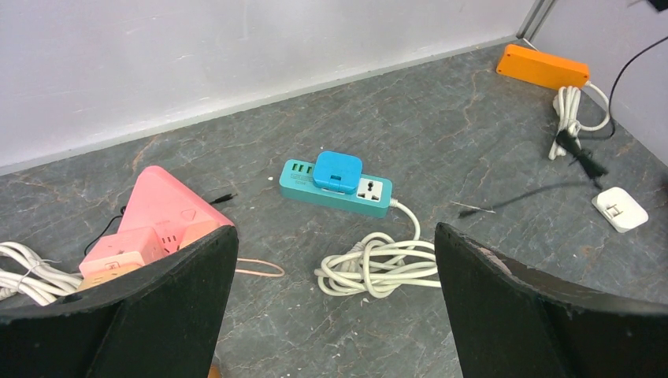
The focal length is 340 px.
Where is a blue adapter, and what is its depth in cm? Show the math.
Location: (328, 183)
Opposite edges: (283, 169), (391, 192)
Span in pixels = √((391 - 283)² + (192 - 169)²) = 110 px
Actual span ≈ 15.7 cm
Distance = focal length · actual span / span in pixels = 340 · 15.7 / 110 = 48.5 cm
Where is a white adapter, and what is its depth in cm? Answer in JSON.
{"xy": [615, 204], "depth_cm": 51.4}
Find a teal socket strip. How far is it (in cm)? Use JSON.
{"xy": [367, 201], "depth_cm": 47.2}
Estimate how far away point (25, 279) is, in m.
0.391
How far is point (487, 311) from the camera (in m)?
0.098
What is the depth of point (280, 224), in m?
0.478
